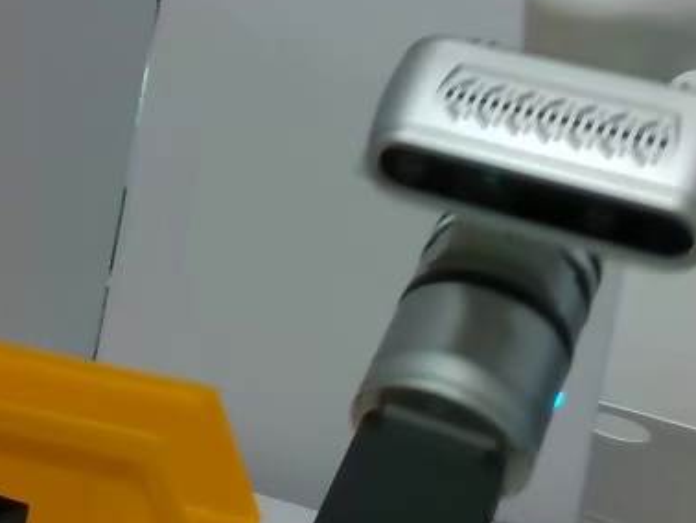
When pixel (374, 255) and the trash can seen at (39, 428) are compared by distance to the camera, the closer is the trash can seen at (39, 428).
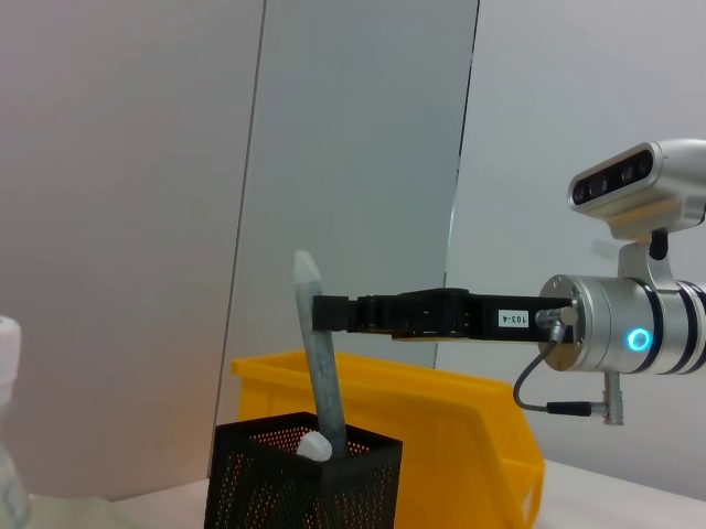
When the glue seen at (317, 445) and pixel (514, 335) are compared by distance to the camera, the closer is the glue seen at (317, 445).
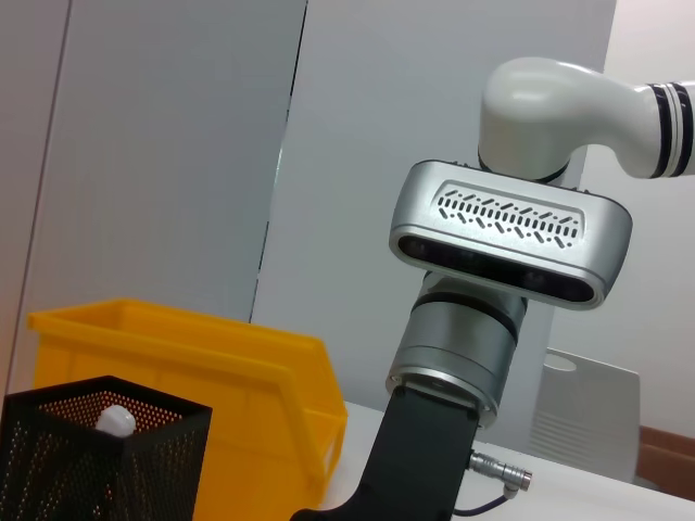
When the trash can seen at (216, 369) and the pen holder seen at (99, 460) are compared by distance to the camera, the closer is the pen holder.
